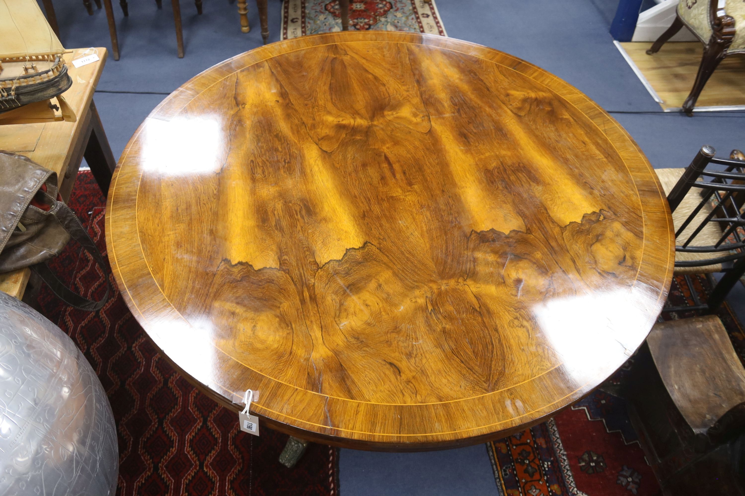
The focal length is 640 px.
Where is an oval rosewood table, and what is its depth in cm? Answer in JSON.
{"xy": [387, 237], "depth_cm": 144.2}
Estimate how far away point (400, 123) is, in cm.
169.0
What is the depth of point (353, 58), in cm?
188.7
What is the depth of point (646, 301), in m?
1.348
